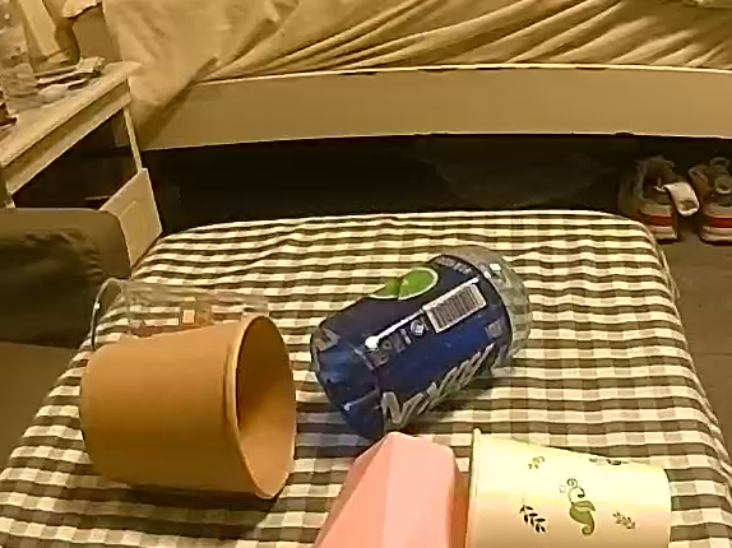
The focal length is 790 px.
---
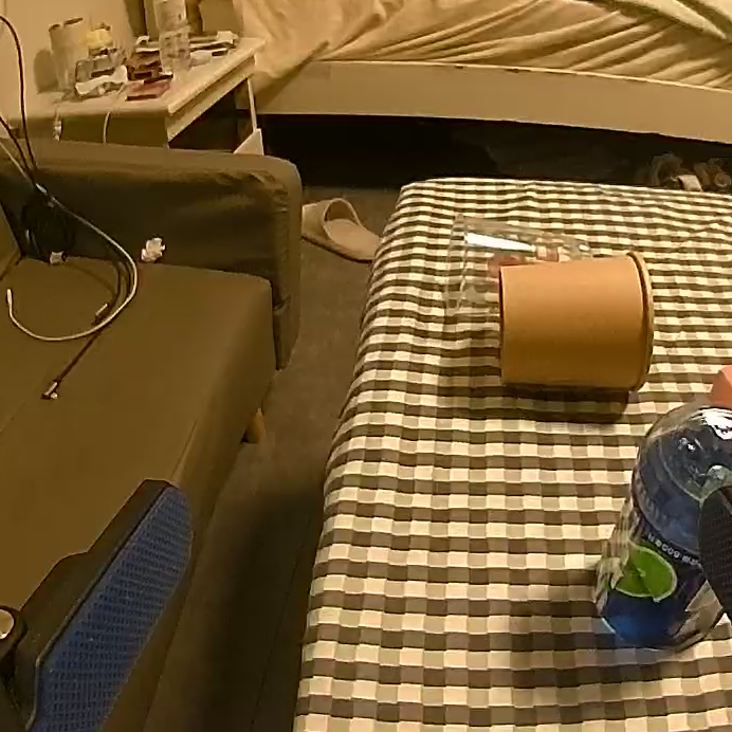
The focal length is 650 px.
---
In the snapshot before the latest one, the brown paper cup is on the left.
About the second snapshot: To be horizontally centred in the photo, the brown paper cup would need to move left.
